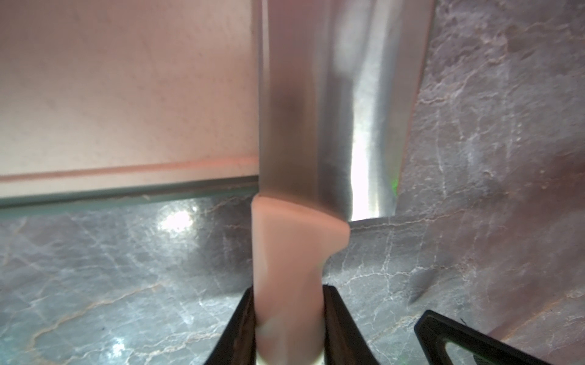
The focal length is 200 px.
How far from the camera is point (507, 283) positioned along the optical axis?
14.1 cm

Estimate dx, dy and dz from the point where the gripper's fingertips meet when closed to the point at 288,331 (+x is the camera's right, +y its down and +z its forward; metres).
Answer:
(-0.001, 0.001, -0.021)

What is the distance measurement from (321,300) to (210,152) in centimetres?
6.5

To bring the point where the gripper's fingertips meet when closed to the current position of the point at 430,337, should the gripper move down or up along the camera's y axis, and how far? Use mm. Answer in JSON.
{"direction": "down", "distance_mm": 31}

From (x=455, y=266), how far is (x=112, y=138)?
6.97 inches

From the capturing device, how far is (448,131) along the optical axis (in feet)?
0.294

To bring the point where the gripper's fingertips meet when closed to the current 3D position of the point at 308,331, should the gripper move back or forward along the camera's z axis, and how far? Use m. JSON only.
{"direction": "back", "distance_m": 0.019}

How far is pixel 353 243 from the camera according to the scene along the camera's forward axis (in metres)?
0.102

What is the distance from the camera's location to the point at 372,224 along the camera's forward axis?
0.100 meters

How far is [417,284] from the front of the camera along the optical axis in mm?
123

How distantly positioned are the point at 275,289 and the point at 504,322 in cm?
20.7

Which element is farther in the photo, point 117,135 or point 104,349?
point 104,349

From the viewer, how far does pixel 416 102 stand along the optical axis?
0.083 metres

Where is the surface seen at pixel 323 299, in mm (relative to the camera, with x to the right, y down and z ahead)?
(13, 45, 82)

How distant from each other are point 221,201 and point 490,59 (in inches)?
4.73

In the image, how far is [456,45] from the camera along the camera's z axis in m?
0.077

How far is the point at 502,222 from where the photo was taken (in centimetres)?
11.8

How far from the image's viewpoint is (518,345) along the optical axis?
0.586 feet

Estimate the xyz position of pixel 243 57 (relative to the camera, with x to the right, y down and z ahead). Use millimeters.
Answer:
(-14, -34, 60)

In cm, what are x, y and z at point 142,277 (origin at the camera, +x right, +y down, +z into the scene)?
(-6.3, 3.9, 8.7)

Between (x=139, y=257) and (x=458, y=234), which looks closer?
(x=139, y=257)

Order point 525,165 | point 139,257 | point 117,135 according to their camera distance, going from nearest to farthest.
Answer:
point 117,135, point 139,257, point 525,165

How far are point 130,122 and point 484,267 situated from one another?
7.73 inches

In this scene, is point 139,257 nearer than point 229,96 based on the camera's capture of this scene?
No

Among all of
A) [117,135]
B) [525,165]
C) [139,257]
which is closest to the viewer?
[117,135]

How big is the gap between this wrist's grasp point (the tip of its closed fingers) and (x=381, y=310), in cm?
6.8

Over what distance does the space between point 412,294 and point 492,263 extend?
56mm
